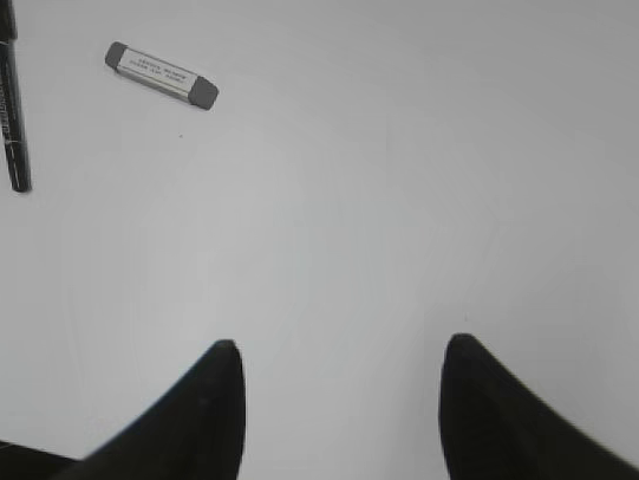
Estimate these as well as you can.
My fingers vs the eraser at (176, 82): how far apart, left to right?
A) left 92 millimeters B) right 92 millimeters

A

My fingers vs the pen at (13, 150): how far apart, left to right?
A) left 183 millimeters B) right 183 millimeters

A

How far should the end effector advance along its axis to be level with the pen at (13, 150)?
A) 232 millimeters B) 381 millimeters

A

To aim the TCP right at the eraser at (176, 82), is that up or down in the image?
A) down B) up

B

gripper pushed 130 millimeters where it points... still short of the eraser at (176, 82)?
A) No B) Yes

B

